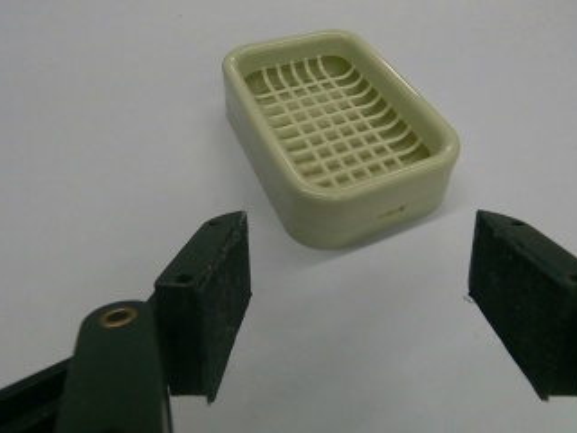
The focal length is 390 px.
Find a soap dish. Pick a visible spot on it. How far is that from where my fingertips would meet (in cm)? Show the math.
Where the fingertips would meet: pixel (354, 239), depth ≈ 11.2 cm
Soap dish: pixel (339, 136), depth ≈ 19.7 cm
Forward = object depth - fingertip depth = 19.7 - 11.2 = 8.5 cm
Right of the fingertips ≈ 0.1 cm
Down from the fingertips ≈ -4.7 cm
Total distance = √(forward² + right² + down²) = √(8.5² + 0.1² + (-4.7)²) = 9.7 cm
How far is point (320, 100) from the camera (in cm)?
22.0
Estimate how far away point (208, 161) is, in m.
0.20
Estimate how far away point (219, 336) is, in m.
0.08
